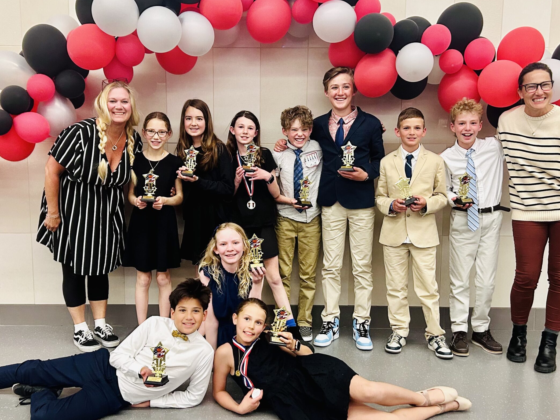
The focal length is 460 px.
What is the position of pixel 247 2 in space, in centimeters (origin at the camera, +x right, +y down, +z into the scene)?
(-23, -146, 327)

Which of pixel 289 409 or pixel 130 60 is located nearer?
pixel 289 409

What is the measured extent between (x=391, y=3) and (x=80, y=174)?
2.61 meters

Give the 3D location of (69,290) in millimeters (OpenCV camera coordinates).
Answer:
(-1524, 585, 3325)

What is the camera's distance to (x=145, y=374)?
2.36 metres

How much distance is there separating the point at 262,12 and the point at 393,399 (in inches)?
101

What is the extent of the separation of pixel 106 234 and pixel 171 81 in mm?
1301

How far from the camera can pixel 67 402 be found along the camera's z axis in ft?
7.54

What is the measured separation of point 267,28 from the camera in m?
3.22

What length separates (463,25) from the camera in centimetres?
311

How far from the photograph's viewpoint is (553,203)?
295 cm

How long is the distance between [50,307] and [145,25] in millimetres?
2371

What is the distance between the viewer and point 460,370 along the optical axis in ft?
9.74

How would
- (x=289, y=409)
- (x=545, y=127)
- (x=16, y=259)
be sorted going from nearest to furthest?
1. (x=289, y=409)
2. (x=545, y=127)
3. (x=16, y=259)

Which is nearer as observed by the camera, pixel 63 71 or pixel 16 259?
pixel 63 71

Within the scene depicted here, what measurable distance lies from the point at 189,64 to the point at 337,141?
1224 mm

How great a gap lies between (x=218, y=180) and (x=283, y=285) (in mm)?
939

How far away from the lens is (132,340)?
8.19ft

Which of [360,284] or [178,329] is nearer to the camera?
[178,329]

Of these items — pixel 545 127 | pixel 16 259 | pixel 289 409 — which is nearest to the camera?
pixel 289 409

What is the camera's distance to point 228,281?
2880mm

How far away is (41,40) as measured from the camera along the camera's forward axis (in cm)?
302

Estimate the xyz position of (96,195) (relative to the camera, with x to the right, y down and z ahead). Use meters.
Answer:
(-1.26, -0.10, 3.18)
